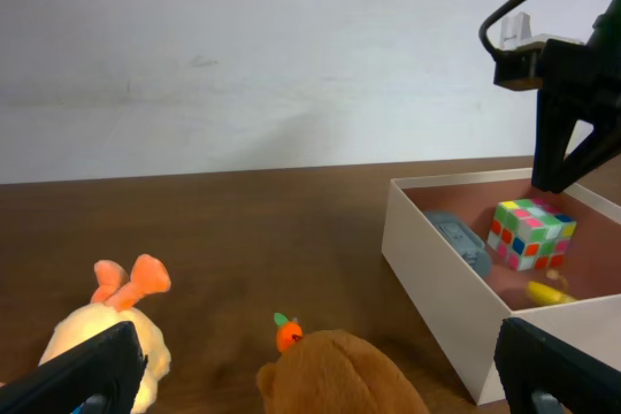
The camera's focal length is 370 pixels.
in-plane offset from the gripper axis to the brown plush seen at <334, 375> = right: 0.6 cm and down: 8.6 cm
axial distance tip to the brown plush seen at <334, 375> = 6.1 cm
